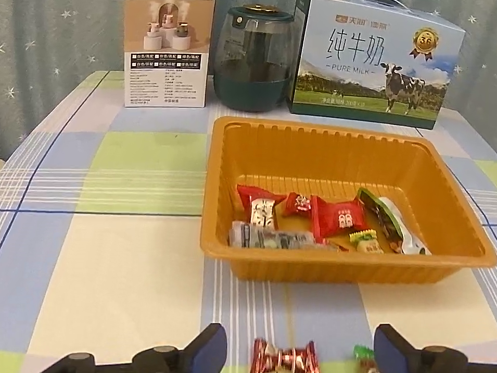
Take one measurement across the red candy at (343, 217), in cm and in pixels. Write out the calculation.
Real span ≈ 5.4 cm
Endpoints: (312, 219), (363, 216)
Span in pixels = √((363 − 312)² + (219 − 216)²) = 51 px
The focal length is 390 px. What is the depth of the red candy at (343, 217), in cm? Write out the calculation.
Distance from the camera = focal length × real span / span in pixels = 390 × 5.4 / 51 = 41.3 cm
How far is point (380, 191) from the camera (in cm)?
48.6
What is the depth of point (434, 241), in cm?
42.3
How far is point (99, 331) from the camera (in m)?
0.282
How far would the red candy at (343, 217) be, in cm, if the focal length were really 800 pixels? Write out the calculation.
Distance from the camera = focal length × real span / span in pixels = 800 × 5.4 / 51 = 84.7 cm
